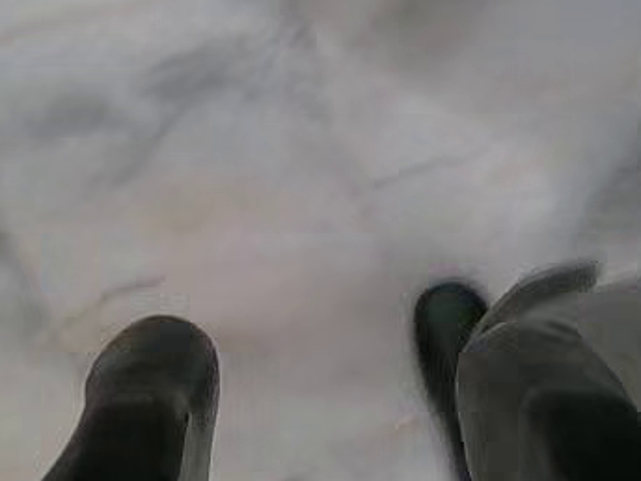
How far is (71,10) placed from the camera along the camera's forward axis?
570mm

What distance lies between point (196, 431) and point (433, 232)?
0.510 meters

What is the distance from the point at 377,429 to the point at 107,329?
8.97 inches

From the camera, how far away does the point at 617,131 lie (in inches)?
22.79

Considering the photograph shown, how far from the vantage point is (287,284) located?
0.580 metres

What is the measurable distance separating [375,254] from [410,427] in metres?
0.139

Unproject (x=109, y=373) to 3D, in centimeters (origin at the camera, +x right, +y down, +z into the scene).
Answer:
(-2.4, 1.5, 8.2)

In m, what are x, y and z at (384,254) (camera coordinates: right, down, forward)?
(0.049, 0.013, 0.579)

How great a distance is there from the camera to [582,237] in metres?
0.580

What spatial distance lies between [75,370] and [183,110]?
219 millimetres

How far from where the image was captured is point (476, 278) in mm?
579

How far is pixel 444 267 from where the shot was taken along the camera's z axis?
22.79 inches

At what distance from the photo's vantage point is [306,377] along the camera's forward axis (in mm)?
580

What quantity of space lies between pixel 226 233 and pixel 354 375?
0.149 m

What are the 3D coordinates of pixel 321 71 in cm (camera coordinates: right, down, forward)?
(0.0, -12.4, 57.7)

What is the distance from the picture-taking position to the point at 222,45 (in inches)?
22.74

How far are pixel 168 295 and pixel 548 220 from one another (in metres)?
0.297

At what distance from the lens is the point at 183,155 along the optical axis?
1.900ft
